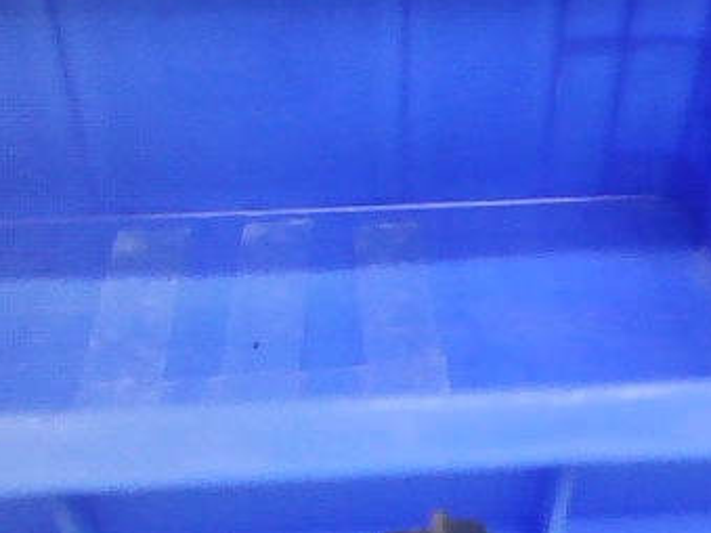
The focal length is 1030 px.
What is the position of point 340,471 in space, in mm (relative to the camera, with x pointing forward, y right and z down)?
(136, -2, 27)

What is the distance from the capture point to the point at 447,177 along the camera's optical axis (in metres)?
0.468

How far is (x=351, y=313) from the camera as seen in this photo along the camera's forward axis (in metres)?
0.419

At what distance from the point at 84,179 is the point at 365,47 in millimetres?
136

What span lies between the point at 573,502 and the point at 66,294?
325mm

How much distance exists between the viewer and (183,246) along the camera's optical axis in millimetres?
457

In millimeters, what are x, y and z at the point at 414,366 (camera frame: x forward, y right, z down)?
(393, 22, 38)

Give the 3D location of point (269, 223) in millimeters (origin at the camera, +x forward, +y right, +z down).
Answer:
(468, -38, -19)

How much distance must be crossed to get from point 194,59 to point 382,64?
77 millimetres

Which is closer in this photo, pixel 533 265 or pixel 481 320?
pixel 481 320

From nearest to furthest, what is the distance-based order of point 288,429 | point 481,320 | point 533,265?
point 288,429
point 481,320
point 533,265

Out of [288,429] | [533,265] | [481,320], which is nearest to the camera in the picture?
[288,429]

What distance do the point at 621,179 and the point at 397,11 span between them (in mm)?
132

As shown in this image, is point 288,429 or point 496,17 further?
point 496,17

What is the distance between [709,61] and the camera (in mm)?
433

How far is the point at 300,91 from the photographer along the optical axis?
44.0 cm

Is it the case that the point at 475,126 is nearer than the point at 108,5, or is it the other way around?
the point at 108,5

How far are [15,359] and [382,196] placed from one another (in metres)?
0.172

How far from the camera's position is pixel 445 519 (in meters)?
0.112

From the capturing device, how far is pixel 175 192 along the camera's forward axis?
18.36 inches

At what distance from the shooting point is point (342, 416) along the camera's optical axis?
0.142m

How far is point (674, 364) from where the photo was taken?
1.273 ft

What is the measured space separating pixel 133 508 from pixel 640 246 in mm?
344
